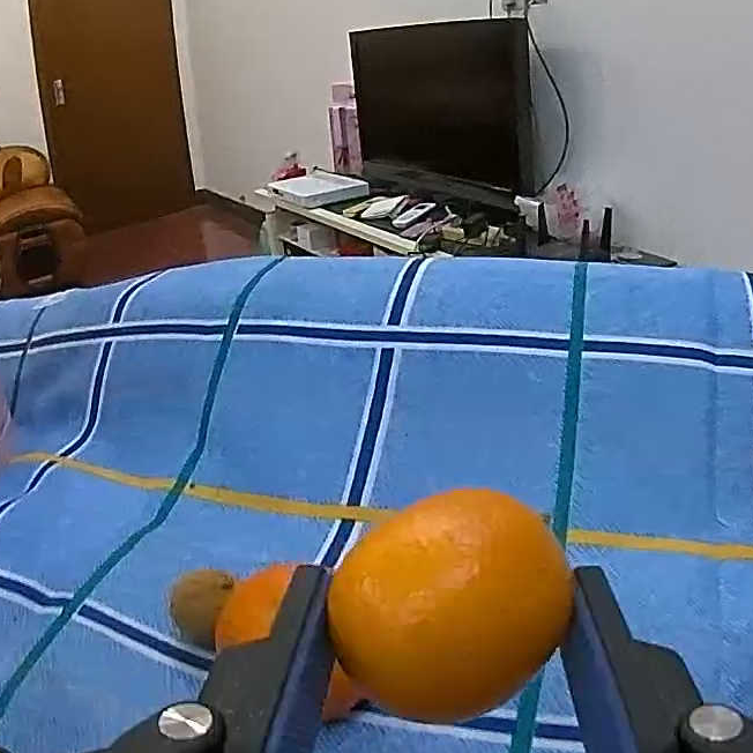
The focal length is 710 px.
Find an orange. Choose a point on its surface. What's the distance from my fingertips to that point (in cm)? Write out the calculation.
Where the fingertips would meet: pixel (449, 600), depth ≈ 12.9 cm
Orange: pixel (450, 601), depth ≈ 9.8 cm
Ahead = object depth - fingertip depth = 9.8 - 12.9 = -3.1 cm
Right of the fingertips ≈ 0.0 cm
Down from the fingertips ≈ -0.9 cm
Total distance = sqrt(ahead^2 + right^2 + down^2) = sqrt((-3.1)^2 + 0.0^2 + (-0.9)^2) = 3.2 cm
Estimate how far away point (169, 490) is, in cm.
28.2
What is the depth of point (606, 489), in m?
0.253
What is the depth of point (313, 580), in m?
0.111
